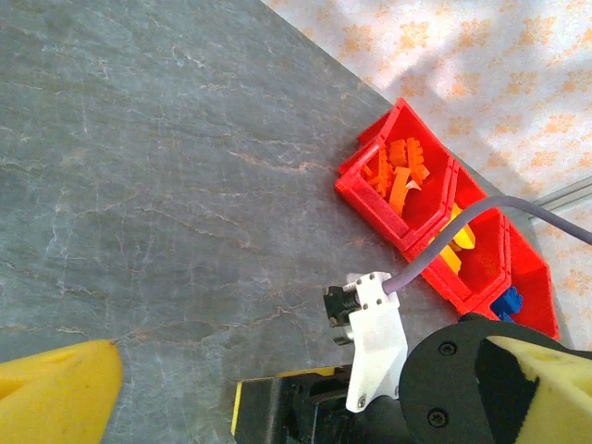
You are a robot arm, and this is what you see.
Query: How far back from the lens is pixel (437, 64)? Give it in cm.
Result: Close to 63.6 cm.
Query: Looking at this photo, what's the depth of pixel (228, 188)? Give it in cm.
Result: Around 35.5 cm.
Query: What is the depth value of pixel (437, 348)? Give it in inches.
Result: 5.3 in.
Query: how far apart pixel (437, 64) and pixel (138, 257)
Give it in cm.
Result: Just about 60.3 cm.
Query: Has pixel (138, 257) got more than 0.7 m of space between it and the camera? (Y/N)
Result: N.
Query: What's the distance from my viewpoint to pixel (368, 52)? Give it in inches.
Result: 24.8 in or so.
